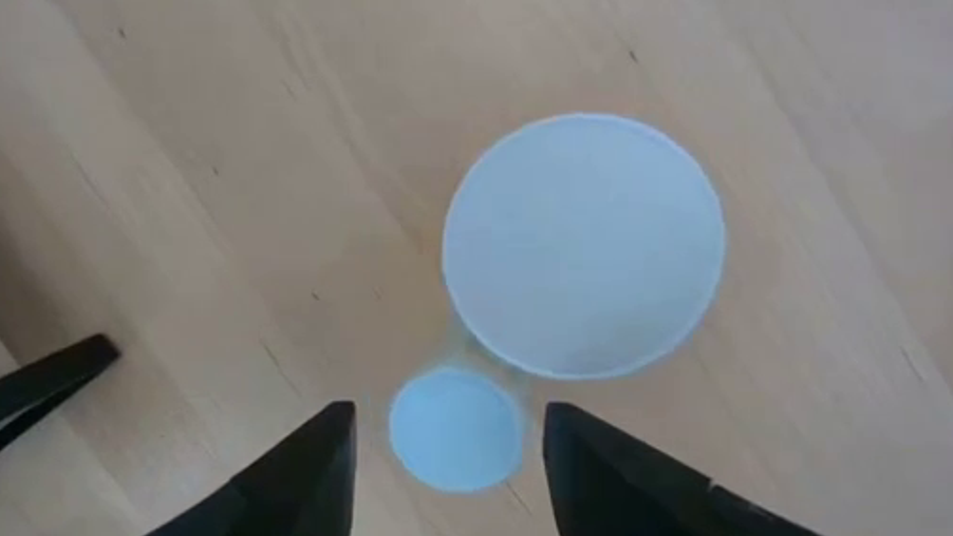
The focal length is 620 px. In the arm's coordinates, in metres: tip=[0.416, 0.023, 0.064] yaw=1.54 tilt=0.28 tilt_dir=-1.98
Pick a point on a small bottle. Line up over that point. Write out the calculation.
Small bottle: pixel (454, 432)
Spot straight below the gripper: (465, 405)
Gap right in the picture: about -0.002 m
Gap up in the picture: about -0.006 m
Picture right, in the arm's axes = (cos(yaw), sin(yaw)) = (cos(1.54), sin(1.54)) = (0.031, 1.000)
Picture up, in the arm's axes = (-sin(yaw), cos(yaw)) = (-1.000, 0.031)
Move = gap right * picture right + gap up * picture up = -0.002 * (0.031, 1.000) + (-0.006) * (-1.000, 0.031) = (0.006, -0.002) m
Target = tip + move = (0.416, 0.023) + (0.006, -0.002) = (0.422, 0.021) m
Distance to move = sqrt(0.006^2 + (-0.002)^2) = 0.006 m
Lined up before the move (within 0.02 m)? 0.006 < 0.02, so yes
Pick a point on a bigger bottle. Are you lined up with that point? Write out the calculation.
Bigger bottle: pixel (585, 246)
Spot straight below the gripper: (465, 405)
Gap right in the picture: about 0.020 m
Gap up in the picture: about 0.032 m
Picture right, in the arm's axes = (cos(yaw), sin(yaw)) = (cos(1.54), sin(1.54)) = (0.031, 1.000)
Picture up, in the arm's axes = (-sin(yaw), cos(yaw)) = (-1.000, 0.031)
Move = gap right * picture right + gap up * picture up = 0.020 * (0.031, 1.000) + 0.032 * (-1.000, 0.031) = (-0.031, 0.021) m
Target = tip + move = (0.416, 0.023) + (-0.031, 0.021) = (0.385, 0.044) m
Distance to move = sqrt((-0.031)^2 + 0.021^2) = 0.037 m
Lined up (within 0.02 m)? 0.037 >= 0.02, so no
